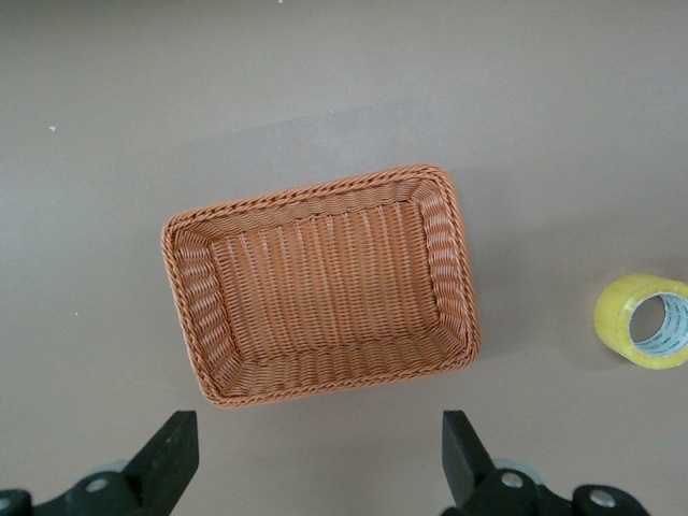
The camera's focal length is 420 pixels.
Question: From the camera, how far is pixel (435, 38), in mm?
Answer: Approximately 497mm

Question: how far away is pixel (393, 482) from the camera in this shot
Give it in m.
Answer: Approximately 0.581m

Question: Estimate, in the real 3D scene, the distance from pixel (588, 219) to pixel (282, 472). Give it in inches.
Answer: Approximately 21.0in

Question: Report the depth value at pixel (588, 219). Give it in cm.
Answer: Approximately 52.3cm

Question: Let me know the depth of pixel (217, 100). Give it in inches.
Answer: Approximately 20.2in

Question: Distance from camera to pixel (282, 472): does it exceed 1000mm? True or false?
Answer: False

